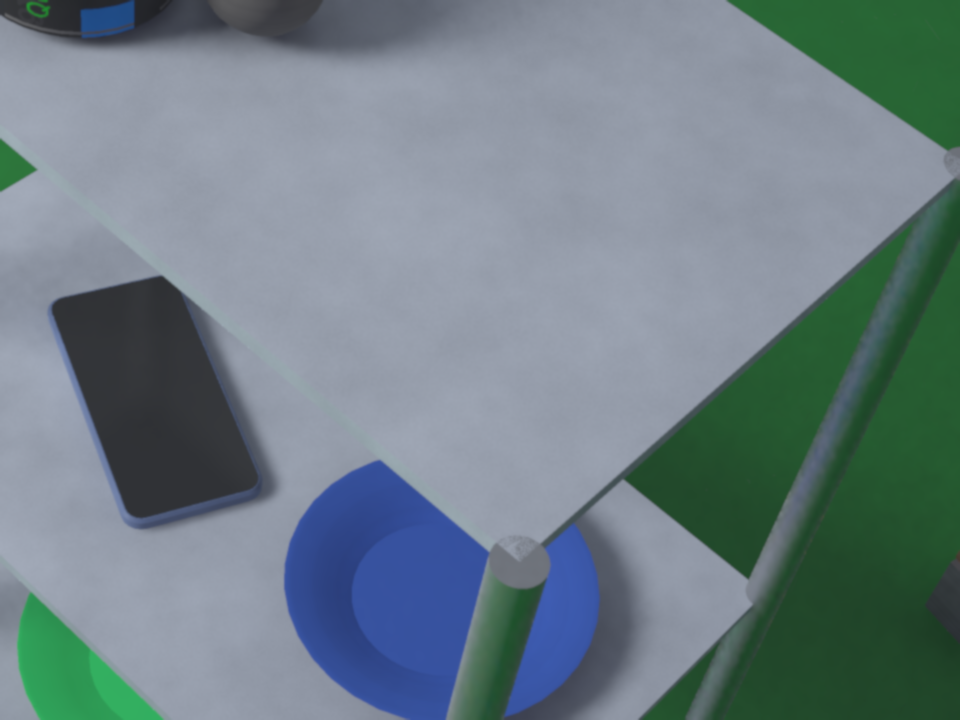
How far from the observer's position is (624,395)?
0.63 meters

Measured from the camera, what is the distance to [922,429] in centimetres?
144.0

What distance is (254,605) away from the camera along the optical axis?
0.92 meters

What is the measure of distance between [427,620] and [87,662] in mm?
376

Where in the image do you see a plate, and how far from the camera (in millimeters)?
(417, 597), 925 millimeters

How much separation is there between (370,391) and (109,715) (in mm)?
639

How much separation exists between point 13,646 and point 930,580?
61.9 centimetres

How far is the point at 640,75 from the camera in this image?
730mm

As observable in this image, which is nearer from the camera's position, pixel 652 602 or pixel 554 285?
pixel 554 285

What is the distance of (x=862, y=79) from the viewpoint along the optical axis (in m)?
1.67

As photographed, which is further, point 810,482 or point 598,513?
point 598,513

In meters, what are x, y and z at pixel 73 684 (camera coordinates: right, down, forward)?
(-0.249, 0.199, 1.200)

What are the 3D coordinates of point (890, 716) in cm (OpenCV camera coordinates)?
(27.0, 23.4, 128.5)

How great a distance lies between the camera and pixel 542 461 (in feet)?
2.01

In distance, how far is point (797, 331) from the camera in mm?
1483

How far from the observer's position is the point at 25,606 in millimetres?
1213

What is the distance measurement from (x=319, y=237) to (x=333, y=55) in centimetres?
8.9

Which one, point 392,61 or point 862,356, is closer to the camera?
point 392,61
